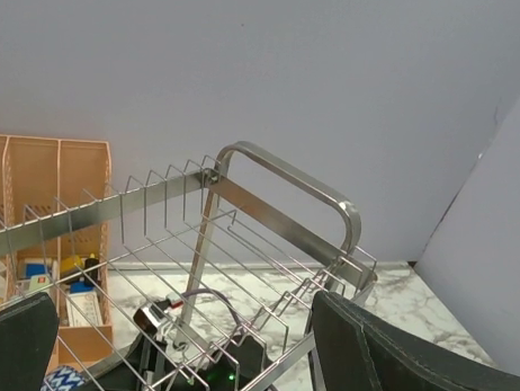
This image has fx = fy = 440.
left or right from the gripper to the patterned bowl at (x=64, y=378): Left.
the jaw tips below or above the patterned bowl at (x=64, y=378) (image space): Above.
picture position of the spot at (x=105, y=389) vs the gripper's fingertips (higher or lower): Lower.
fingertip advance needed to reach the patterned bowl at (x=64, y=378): 5.3 in.
